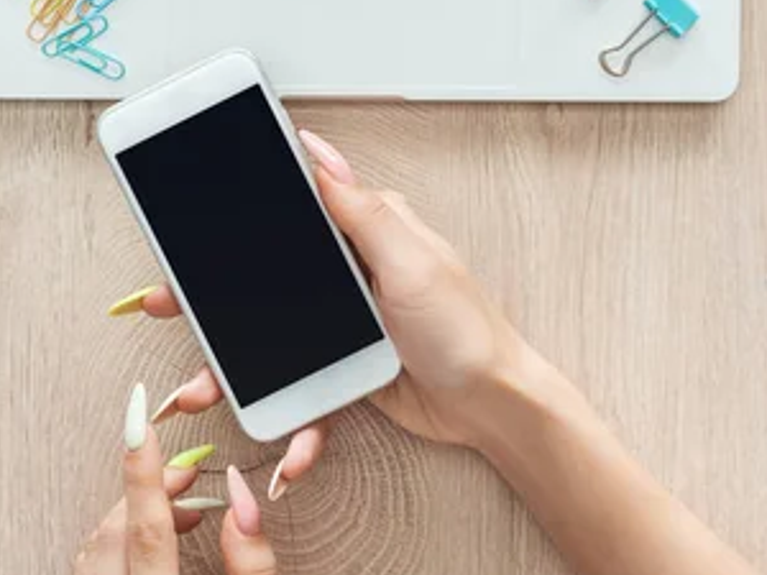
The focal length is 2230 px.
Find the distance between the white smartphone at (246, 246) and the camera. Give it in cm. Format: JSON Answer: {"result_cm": 83.0}
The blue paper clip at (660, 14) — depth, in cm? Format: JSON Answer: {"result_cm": 84.4}
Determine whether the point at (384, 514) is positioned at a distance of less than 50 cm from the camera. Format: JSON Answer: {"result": false}
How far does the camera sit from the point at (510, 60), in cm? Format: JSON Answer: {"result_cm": 85.0}
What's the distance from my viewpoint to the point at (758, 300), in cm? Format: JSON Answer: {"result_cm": 86.5}
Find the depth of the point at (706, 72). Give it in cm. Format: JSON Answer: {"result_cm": 85.2}
